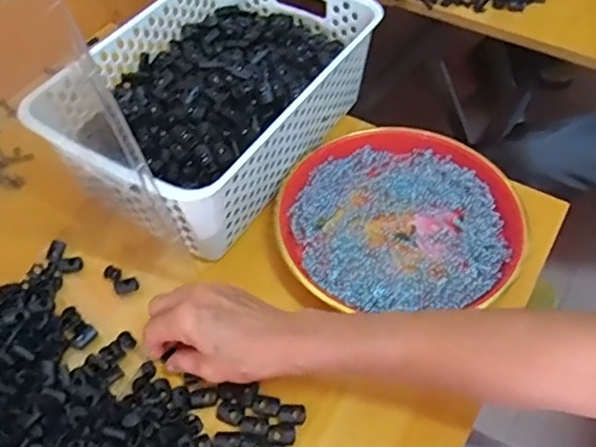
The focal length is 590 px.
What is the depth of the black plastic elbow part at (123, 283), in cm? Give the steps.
Edges: (103, 271), (137, 290)
Physical size ≈ 3.4 cm
Size in pixels = sqrt((137 - 103)^2 + (290 - 271)^2) = 39 px
Depth = focal length * physical size / size in pixels = 590 * 3.4 / 39 = 51.4 cm
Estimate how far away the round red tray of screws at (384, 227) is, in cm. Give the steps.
Edges: (274, 219), (525, 219)
Physical size ≈ 23.1 cm
Size in pixels = 525 - 274 = 251 px
Depth = focal length * physical size / size in pixels = 590 * 23.1 / 251 = 54.3 cm
